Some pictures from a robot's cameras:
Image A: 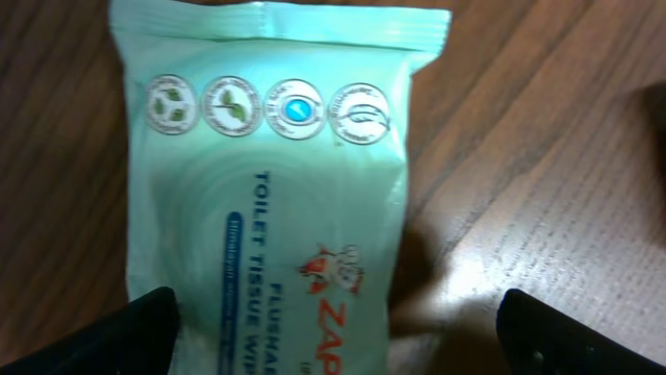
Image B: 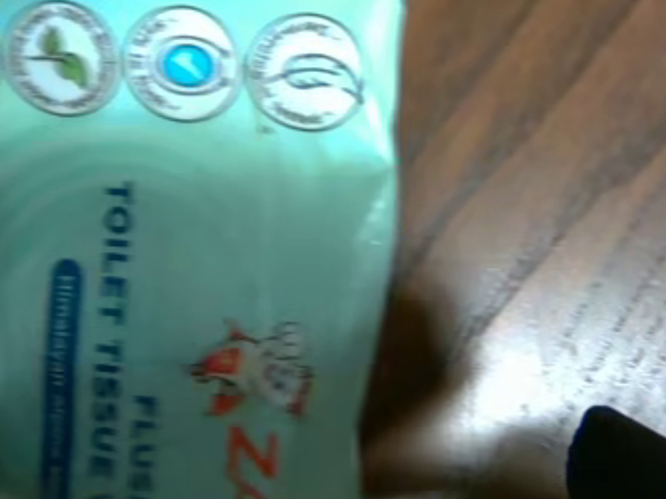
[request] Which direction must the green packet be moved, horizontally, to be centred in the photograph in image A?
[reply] Right.
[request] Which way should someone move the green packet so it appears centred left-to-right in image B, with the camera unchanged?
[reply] Right.
